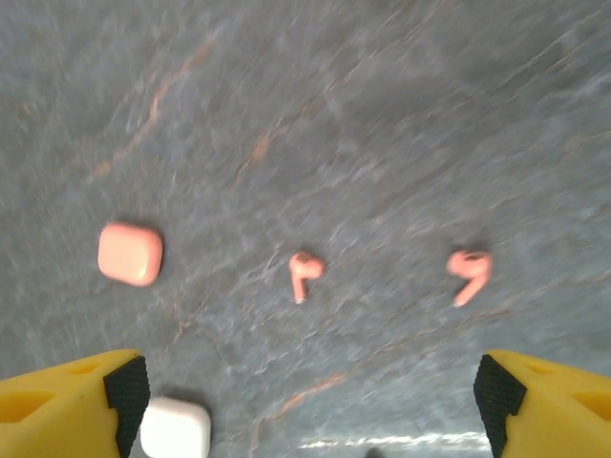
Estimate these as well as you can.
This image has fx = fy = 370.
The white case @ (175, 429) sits 23.4 cm from the gripper's fingertips.
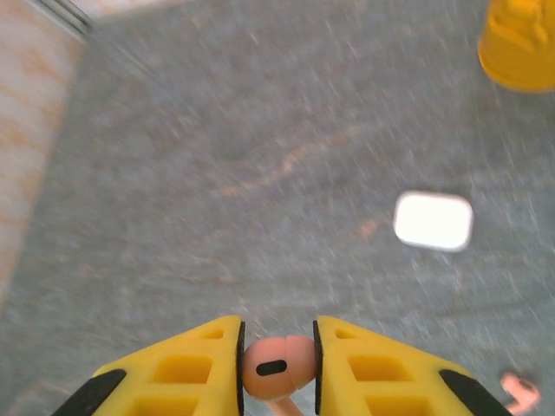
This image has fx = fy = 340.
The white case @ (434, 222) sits 22.4 cm from the gripper's fingertips.
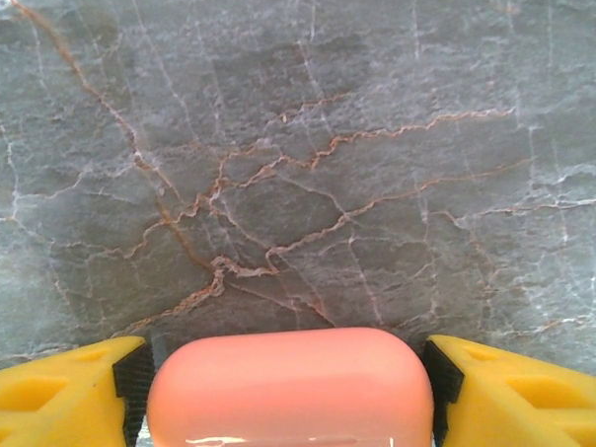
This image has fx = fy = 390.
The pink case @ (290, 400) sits 2.1 cm from the gripper's fingertips.
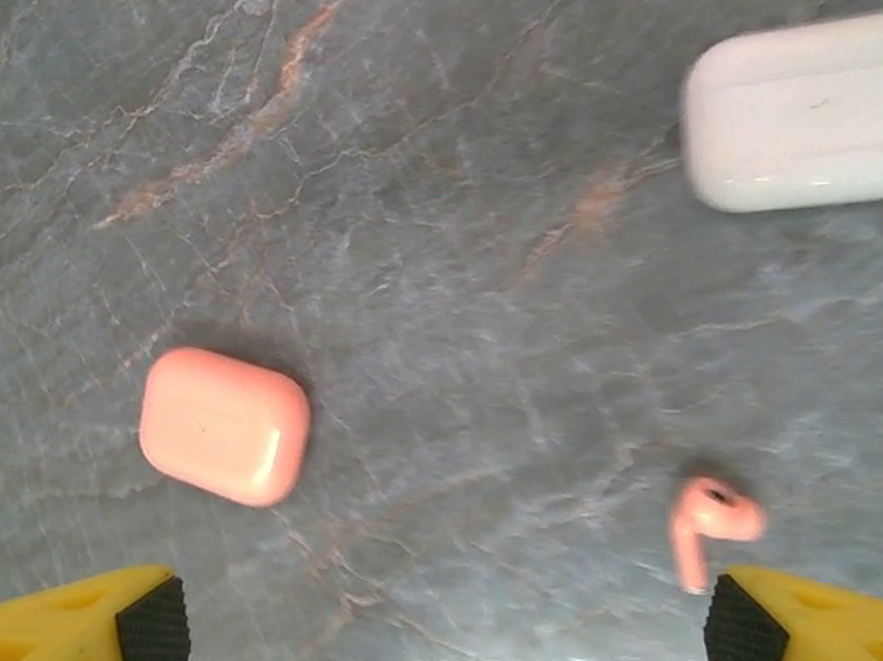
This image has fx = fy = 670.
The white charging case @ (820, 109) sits 14.5 cm from the gripper's fingertips.
